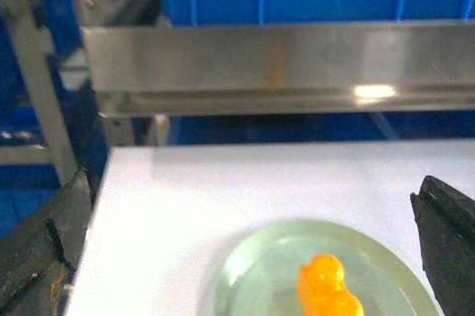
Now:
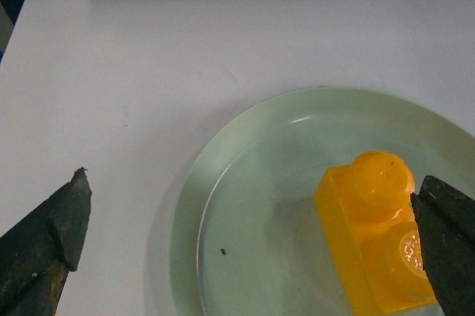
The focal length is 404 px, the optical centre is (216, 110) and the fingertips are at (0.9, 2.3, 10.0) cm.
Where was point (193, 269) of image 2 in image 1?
out of view
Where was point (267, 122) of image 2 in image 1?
[265, 243]
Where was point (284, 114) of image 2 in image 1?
[275, 237]
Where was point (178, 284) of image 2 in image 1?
out of view
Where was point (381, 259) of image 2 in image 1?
[329, 314]
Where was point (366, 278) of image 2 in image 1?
out of view
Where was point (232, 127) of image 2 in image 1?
[244, 245]
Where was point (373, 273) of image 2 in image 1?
out of view
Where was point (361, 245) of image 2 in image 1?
[320, 308]
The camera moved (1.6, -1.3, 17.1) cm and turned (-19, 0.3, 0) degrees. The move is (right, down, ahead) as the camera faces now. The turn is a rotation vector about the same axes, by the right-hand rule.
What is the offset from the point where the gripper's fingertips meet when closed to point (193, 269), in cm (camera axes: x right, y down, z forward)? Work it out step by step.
In image 1: out of view, so can't triangulate
Depth by eye ≈ 19.5 cm
Right of the camera = (x - centre x) × depth / focal length = (193 - 216) × 19.5 / 404 = -1.1 cm
Down from the camera = (y - centre y) × depth / focal length = (269 - 110) × 19.5 / 404 = 7.7 cm
Offset = (right, down, depth) - fingertips = (-1.1, 7.7, 19.5) - (0.9, 2.3, 10.0) = (-2.0, 5.4, 9.5) cm
Between the fingers? no
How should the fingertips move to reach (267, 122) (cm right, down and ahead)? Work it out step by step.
In image 1: (265, 243)
Lens distortion: small
Without the rotation = (265, 243) rotated by (19, -0.3, 0) degrees = (260, 104)
Disparity in y = 104 - 122 = -18 px
Pixels from centre = 104 - 110 = -6 px
Depth = (focal length × move down - pixels from centre × move ahead) / disparity = (404 × (-1.3) - (-6) × 17.1) / (-18) = (-525.2 - (-102.6)) / (-18) = -422.6 / (-18) = 23.5 cm
Right of the camera = (x - centre x) × depth / focal length = (267 - 216) × 23.5 / 404 = 3.0 cm
Down from the camera = (y - centre y) × depth / focal length = (122 - 110) × 23.5 / 404 = 0.7 cm
Offset = (right, down, depth) - fingertips = (3.0, 0.7, 23.5) - (0.9, 2.3, 10.0) = (2.1, -1.6, 13.5) cm
Between the fingers? no
